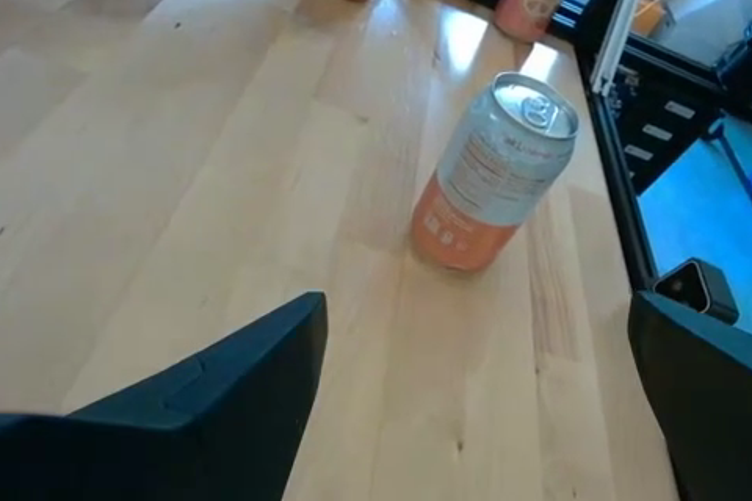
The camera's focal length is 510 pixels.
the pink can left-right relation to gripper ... right
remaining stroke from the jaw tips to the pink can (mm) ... 170
